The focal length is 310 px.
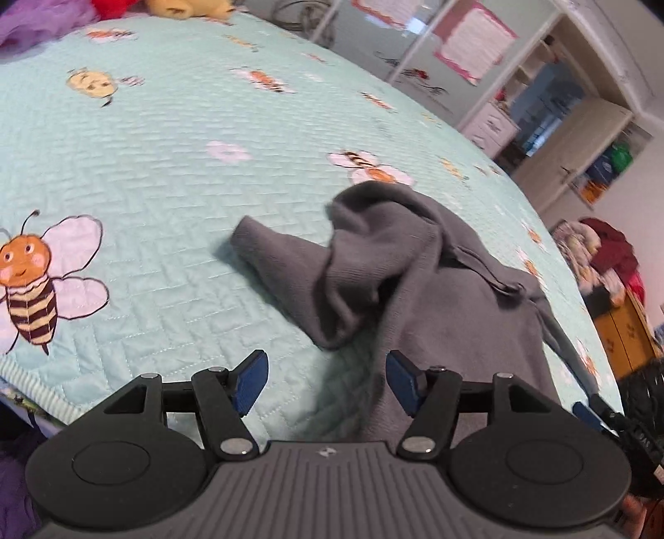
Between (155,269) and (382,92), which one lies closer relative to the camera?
(155,269)

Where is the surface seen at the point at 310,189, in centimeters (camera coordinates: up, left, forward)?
(11.0, 2.0, 34.9)

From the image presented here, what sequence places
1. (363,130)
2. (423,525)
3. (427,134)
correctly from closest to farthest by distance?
(423,525) → (363,130) → (427,134)

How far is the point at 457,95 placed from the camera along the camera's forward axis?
1.945 meters

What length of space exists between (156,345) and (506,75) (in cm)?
273.7

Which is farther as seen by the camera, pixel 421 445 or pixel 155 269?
pixel 155 269

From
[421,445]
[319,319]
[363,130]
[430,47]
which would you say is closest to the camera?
[421,445]

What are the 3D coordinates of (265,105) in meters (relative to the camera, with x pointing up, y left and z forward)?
(0.289, 0.100, 0.437)

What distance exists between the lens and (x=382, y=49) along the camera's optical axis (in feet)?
5.922

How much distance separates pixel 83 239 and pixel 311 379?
19.6cm

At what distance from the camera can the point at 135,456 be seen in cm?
5.1

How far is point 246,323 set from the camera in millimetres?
207

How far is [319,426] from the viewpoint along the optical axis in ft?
0.616

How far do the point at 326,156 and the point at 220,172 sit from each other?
189 millimetres

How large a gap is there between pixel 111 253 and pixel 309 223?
19.2cm

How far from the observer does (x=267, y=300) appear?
0.227 metres

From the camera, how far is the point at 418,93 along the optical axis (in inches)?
79.07

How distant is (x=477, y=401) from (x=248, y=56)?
2.659 feet

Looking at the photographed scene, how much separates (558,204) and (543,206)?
7.14 inches

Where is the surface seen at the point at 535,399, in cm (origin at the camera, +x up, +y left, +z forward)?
(-3.5, -6.3, 7.3)

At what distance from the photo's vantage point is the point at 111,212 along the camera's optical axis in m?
0.193

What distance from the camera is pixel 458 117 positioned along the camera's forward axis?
81.42 inches
